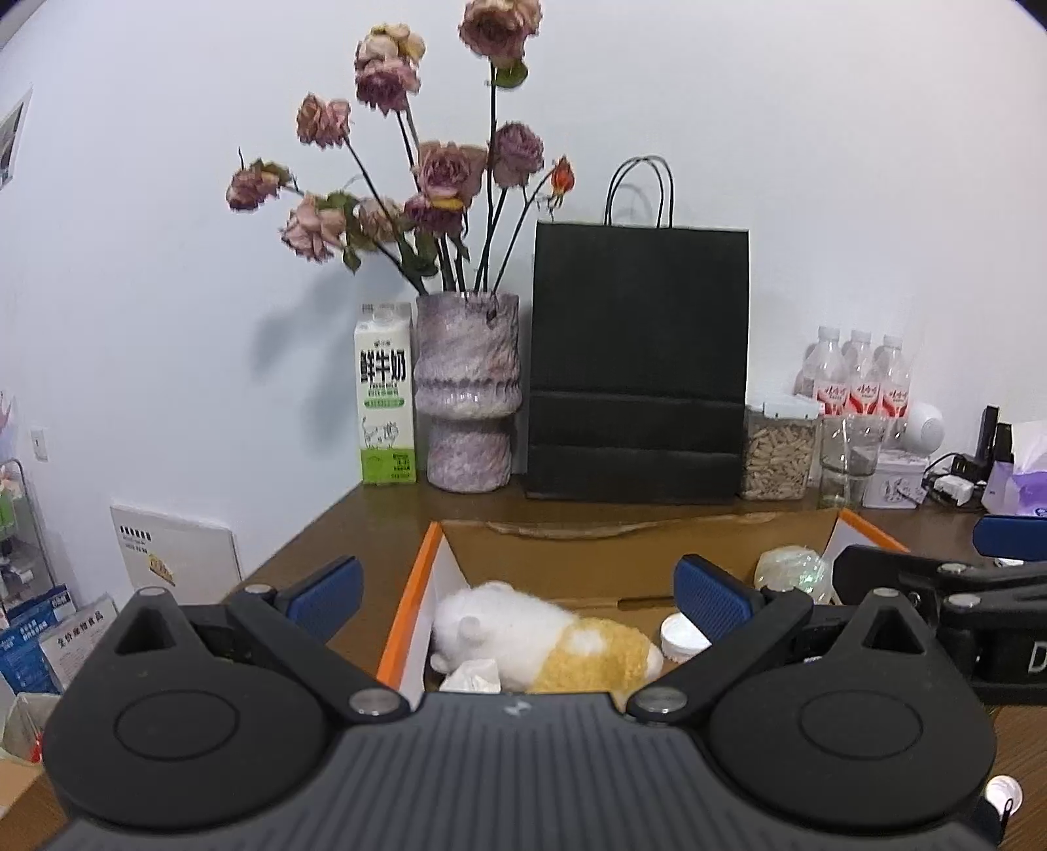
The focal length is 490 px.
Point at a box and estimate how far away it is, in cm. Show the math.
Location: (383, 388)
Edges: (382, 303), (388, 482)
Size in the image = sqrt((388 - 382)^2 + (482 - 303)^2) = 179 px
Actual size: about 23.5 cm
Distance from the camera = focal length * actual size / size in the image = 490 * 23.5 / 179 = 64.3 cm
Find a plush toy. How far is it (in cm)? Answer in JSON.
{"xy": [543, 648], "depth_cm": 22.3}
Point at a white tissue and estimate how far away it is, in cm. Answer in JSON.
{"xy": [478, 675], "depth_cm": 21.3}
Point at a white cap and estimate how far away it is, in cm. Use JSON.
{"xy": [681, 639], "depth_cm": 28.3}
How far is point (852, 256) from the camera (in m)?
0.565
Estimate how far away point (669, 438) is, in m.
0.555
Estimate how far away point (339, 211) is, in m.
0.459
